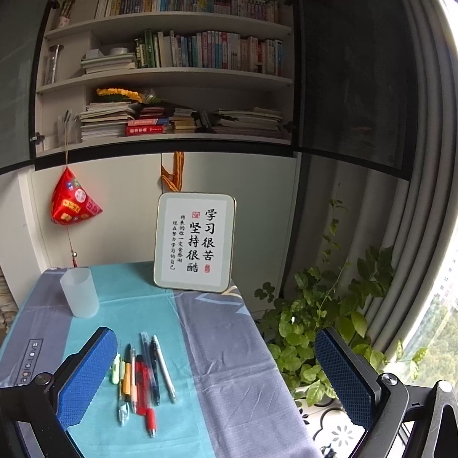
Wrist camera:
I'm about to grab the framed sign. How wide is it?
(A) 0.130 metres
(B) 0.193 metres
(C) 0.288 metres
B
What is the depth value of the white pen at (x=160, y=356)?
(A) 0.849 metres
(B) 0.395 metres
B
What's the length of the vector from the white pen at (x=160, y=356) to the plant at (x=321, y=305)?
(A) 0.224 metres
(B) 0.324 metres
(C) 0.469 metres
C
